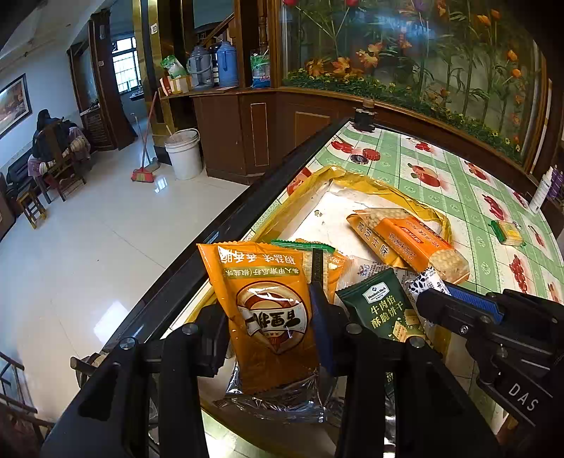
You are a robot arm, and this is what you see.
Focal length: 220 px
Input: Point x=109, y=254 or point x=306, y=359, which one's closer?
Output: point x=306, y=359
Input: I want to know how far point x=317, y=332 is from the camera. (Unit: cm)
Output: 8.8
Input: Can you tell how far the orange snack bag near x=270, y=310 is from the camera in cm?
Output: 10.0
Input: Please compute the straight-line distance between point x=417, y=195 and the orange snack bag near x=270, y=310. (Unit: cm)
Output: 33.7
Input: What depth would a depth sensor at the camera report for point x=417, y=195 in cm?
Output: 30.6
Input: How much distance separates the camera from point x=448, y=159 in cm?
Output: 43.0
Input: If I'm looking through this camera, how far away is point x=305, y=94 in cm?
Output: 111.8
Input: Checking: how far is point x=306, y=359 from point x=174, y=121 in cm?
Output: 206.9
